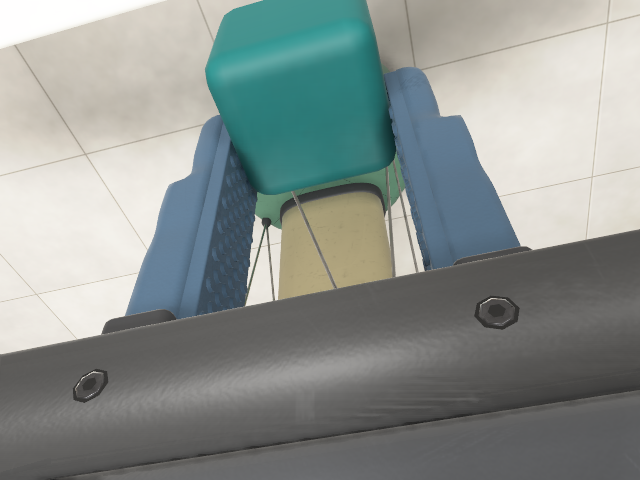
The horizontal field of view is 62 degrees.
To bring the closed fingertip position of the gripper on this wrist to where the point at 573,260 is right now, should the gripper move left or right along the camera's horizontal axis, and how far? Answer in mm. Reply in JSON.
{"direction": "right", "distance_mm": 30}

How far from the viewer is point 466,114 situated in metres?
1.546

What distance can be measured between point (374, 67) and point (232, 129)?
0.036 metres

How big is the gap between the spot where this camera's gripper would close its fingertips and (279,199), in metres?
1.317

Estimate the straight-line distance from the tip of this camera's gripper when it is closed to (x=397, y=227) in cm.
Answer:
169.6

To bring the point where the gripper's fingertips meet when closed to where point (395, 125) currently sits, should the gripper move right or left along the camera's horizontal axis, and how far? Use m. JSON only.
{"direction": "right", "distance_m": 0.018}

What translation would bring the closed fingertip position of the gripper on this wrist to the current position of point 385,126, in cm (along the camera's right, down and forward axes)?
(1.6, 0.5, -2.1)

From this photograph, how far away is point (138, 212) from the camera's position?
175.5 centimetres

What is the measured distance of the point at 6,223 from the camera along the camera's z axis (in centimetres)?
177.3

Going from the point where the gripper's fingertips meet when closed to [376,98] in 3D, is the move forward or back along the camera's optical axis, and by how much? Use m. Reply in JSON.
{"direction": "back", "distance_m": 0.027}

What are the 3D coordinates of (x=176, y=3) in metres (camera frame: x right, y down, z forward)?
(-0.357, -0.588, 1.324)

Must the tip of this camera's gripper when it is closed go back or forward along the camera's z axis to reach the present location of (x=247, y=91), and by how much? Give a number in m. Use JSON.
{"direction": "back", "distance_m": 0.030}

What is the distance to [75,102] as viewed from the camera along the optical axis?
1.492 meters

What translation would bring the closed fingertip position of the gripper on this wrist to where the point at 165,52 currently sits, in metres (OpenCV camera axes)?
(-0.407, -0.462, 1.256)

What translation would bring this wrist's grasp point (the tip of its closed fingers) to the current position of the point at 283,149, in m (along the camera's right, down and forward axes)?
(-0.008, 0.011, -0.020)

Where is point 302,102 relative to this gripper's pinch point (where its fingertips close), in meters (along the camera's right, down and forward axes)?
(-0.003, 0.001, -0.028)

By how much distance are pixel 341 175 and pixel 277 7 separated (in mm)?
44

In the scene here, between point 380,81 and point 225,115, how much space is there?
1.44 inches

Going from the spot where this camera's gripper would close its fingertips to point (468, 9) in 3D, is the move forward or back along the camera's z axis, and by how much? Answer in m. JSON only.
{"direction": "forward", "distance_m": 1.201}

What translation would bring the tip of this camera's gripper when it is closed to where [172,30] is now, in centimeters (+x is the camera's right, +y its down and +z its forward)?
(-37.8, -50.5, 121.8)
